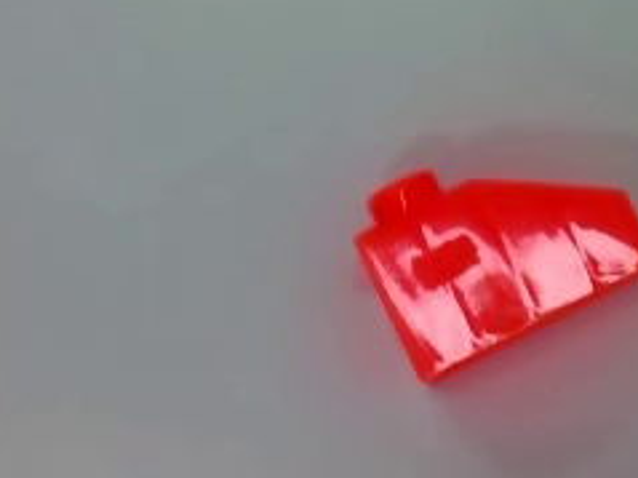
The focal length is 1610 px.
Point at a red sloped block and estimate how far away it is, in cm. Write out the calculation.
Position in the image: (500, 271)
Endpoints: (381, 298), (600, 187)
Size in pixels = √((600 - 381)² + (298 - 187)²) = 246 px
Real size ≈ 3.0 cm
Depth = focal length × real size / size in pixels = 1610 × 3.0 / 246 = 19.6 cm
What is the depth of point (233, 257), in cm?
20.3
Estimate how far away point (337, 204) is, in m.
0.205
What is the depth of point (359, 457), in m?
0.198
